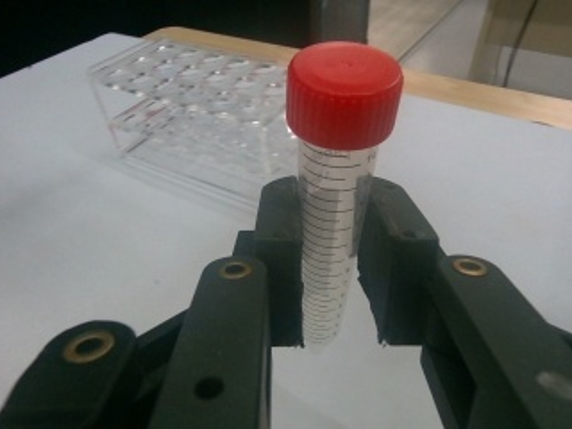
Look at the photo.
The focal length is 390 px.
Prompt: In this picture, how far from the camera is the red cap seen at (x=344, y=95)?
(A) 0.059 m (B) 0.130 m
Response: (A)

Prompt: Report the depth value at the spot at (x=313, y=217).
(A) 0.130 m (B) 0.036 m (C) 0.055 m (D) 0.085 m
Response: (D)

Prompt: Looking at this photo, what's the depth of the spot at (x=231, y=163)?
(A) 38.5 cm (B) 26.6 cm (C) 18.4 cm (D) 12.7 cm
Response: (B)

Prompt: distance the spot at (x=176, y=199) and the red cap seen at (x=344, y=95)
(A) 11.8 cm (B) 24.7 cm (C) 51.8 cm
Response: (B)

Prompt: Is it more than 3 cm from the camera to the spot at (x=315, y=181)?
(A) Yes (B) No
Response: (A)

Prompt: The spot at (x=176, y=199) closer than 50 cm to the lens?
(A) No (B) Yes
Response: (B)

